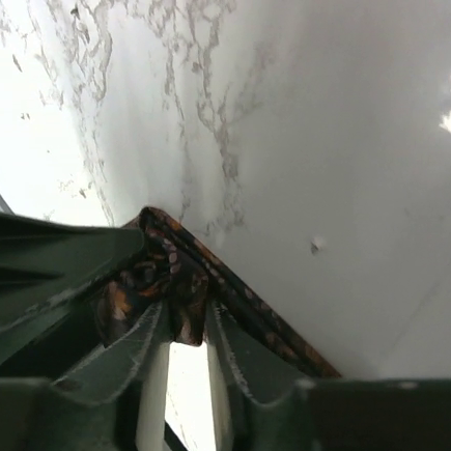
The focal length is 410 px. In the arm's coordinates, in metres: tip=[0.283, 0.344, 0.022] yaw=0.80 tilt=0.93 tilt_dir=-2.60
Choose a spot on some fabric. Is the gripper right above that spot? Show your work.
Fabric: pixel (179, 272)
Spot straight below the gripper: (187, 306)
Offset right in the image: about -0.005 m
Offset up in the image: about 0.013 m
Image right, in the arm's axes = (cos(yaw), sin(yaw)) = (cos(0.80), sin(0.80)) = (0.697, 0.717)
Image up, in the arm's axes = (-sin(yaw), cos(yaw)) = (-0.717, 0.697)
Move = offset right * image right + offset up * image up = -0.005 * (0.697, 0.717) + 0.013 * (-0.717, 0.697) = (-0.013, 0.005) m
Target = tip + move = (0.283, 0.344) + (-0.013, 0.005) = (0.270, 0.349) m
Distance to move = sqrt((-0.013)^2 + 0.005^2) = 0.014 m
Lined up (within 0.02 m)? 0.014 < 0.02, so yes
